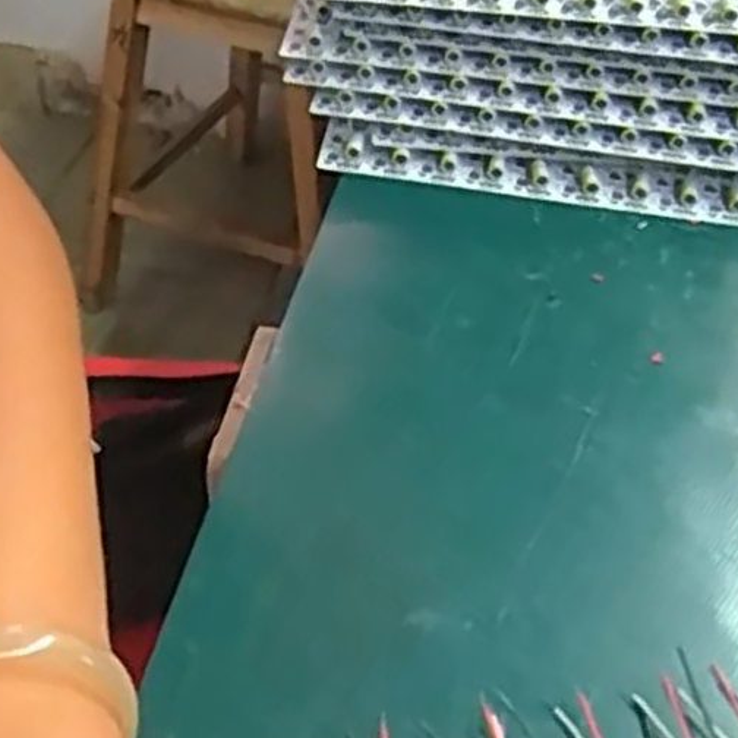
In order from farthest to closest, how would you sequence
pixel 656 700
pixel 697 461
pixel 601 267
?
pixel 601 267 > pixel 697 461 > pixel 656 700

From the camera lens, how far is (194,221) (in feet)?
4.469

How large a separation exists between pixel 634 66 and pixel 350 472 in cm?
25.5

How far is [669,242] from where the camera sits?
48.2 centimetres

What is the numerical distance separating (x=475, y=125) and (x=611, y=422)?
172 millimetres

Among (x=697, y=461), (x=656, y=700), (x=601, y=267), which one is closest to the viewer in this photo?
(x=656, y=700)

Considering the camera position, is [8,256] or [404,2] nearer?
[8,256]

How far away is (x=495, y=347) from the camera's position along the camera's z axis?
42.3 cm

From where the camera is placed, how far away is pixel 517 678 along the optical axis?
1.058 feet

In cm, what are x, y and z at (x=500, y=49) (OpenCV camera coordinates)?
(6.3, -15.3, 50.1)

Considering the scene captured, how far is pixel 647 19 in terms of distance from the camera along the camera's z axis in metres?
0.498

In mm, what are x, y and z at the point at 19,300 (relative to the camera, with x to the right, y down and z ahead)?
(-107, -21, 330)

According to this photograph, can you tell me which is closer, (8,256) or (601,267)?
(8,256)

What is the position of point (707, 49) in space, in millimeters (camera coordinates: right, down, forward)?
(161, -152, 495)

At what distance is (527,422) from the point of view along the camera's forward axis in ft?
1.303

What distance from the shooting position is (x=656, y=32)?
0.496m

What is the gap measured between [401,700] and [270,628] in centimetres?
4.3

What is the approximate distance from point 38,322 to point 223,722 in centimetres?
12.7

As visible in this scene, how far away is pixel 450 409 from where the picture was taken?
1.314 feet

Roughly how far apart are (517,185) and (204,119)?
4.220 feet

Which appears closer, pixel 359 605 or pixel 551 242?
pixel 359 605

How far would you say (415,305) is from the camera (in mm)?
441

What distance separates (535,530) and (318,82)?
25.1 cm
